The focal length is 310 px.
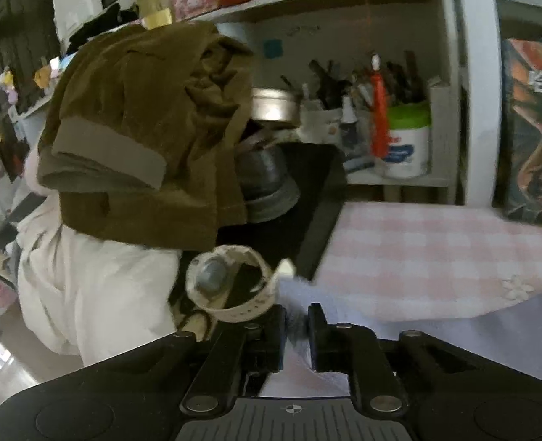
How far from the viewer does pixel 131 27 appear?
0.300 m

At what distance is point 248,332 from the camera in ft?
0.310

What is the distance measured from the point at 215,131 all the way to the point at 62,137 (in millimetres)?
164

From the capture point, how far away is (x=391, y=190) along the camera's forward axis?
448 mm

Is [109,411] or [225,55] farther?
[225,55]

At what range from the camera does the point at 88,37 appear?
2.037 feet

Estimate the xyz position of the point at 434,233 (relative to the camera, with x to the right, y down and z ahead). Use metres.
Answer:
(0.192, 0.013, 0.333)

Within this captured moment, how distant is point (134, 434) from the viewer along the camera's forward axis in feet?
0.152

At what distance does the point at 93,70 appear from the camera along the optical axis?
0.760 feet

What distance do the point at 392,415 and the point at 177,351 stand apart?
0.058 metres

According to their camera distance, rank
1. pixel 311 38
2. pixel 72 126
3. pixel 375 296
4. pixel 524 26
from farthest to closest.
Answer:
pixel 311 38, pixel 524 26, pixel 375 296, pixel 72 126

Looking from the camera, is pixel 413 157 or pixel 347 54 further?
pixel 347 54

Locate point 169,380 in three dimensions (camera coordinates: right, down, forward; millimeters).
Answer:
(-25, 38, 67)

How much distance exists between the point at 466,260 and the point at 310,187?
0.198m

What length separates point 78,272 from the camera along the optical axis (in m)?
0.286

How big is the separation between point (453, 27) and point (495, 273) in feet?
1.027

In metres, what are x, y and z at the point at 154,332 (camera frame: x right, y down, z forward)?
(-0.102, 0.094, 0.244)

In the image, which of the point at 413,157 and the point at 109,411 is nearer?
the point at 109,411

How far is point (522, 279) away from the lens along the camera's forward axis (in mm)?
237

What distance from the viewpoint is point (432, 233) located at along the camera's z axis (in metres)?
0.334

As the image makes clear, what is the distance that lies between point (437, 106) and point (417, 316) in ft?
0.982

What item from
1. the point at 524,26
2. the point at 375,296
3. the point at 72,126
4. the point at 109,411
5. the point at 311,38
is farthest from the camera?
the point at 311,38

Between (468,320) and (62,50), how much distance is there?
4.305 feet
